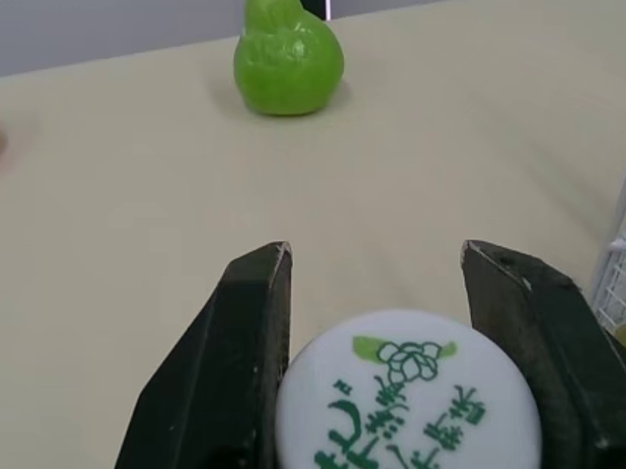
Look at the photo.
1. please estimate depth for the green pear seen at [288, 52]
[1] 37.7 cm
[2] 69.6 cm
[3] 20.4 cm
1
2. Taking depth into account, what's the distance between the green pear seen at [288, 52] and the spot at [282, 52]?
0.4 cm
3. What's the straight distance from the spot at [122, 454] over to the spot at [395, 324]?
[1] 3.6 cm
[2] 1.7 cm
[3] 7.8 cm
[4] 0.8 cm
1
